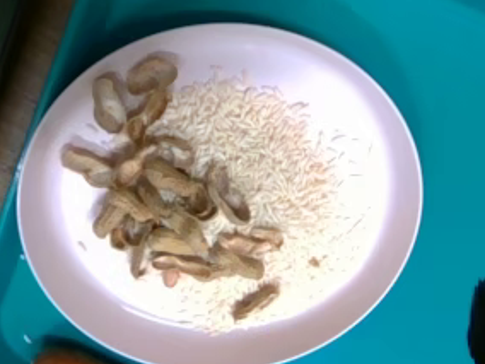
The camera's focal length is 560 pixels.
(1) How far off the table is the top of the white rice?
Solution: ~1.8 cm
